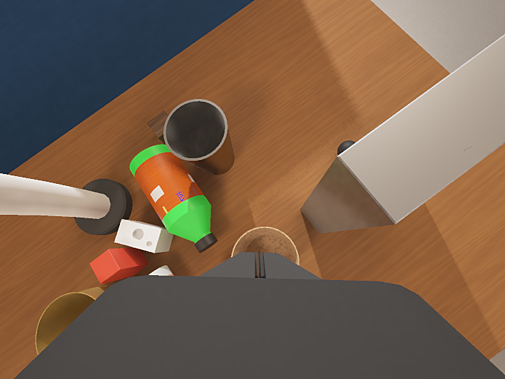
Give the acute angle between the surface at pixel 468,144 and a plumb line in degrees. 90°
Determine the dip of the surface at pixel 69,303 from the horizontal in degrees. 87°
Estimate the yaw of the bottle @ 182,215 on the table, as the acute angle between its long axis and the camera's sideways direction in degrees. 54°
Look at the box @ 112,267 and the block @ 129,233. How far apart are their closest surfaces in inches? 0.2 in
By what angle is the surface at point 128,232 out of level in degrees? 1°
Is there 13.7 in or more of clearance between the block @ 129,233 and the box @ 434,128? Nope
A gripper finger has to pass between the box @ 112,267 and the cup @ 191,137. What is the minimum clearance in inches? 6.0 in
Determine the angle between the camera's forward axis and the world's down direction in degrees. 12°
